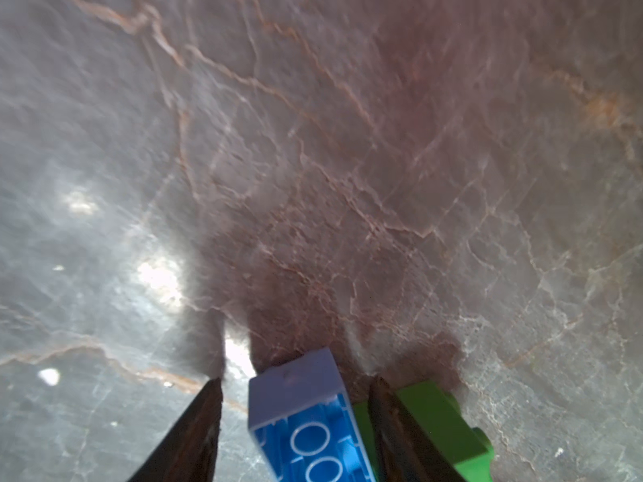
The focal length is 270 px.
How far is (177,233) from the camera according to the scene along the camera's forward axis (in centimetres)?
8.2

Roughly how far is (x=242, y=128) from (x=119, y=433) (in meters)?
0.11

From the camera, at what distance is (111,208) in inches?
2.97

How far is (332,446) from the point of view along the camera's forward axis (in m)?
0.09

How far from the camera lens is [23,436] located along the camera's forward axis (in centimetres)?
8.7

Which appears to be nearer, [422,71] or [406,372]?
[422,71]

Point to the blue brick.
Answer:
[313, 435]

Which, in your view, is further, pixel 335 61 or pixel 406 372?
pixel 406 372

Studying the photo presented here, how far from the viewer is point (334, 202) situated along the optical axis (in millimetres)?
92

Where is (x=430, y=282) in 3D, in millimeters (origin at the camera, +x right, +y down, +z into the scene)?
(42, 15, 111)

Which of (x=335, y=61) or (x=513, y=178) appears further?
(x=513, y=178)

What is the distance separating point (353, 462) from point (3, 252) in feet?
0.42

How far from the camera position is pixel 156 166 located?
0.08m

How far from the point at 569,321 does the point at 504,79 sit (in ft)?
0.35

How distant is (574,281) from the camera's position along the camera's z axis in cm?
12.9

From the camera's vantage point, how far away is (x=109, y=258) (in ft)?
0.26

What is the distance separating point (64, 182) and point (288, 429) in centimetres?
9.7

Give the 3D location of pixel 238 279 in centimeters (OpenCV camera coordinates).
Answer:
(-2.9, 1.2, 9.1)
